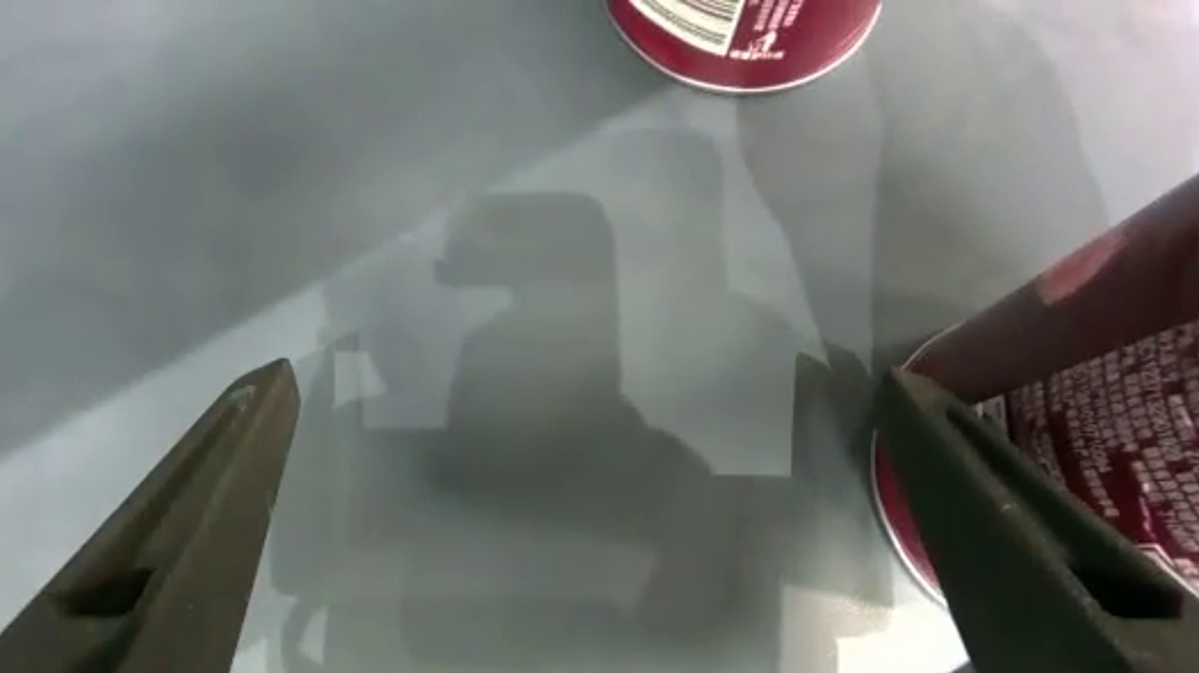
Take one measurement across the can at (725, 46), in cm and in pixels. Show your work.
Physical span: about 5.3 cm
Opposite edges: (632, 46), (858, 46)
Apparent span = 858 - 632 = 226 px
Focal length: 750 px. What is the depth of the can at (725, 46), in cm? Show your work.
Distance = focal length * physical span / apparent span = 750 * 5.3 / 226 = 17.6 cm
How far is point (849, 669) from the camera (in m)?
0.148
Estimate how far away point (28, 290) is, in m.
0.178
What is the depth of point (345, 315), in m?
0.172
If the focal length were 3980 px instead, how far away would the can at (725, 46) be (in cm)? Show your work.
Distance = focal length * physical span / apparent span = 3980 * 5.3 / 226 = 93.3 cm
